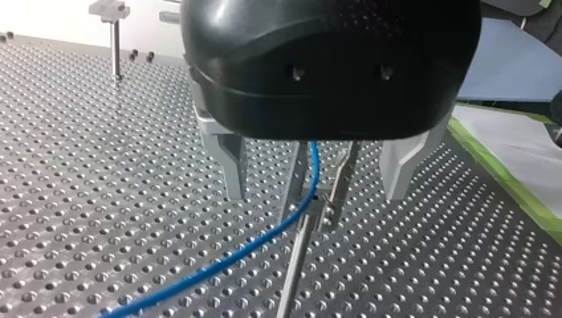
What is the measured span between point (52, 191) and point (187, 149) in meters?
0.153

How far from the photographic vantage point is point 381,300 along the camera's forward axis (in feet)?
1.054

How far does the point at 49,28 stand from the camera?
1052 mm

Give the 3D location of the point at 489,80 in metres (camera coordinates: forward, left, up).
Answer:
(0.967, -0.488, 0.219)

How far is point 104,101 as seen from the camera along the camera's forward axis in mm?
546

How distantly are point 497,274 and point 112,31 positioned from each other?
0.599 metres

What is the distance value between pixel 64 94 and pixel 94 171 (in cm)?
20.3

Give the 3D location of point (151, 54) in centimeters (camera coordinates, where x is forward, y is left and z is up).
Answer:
(74.7, 24.7, 21.6)

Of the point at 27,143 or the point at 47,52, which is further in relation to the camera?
the point at 47,52

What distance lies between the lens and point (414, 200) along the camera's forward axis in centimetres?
46.8

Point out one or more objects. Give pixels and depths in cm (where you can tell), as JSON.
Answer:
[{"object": "post", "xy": [293, 265], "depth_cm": 22.4}, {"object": "blue cable", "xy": [219, 265]}]

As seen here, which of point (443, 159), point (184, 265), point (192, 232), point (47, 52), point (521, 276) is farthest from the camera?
point (47, 52)

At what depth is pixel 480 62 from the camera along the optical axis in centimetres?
102.2

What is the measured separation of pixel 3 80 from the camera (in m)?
0.549

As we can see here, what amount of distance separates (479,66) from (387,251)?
811 mm

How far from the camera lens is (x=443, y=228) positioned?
0.428 metres

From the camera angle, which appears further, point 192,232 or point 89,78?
point 89,78

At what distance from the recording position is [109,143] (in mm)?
455
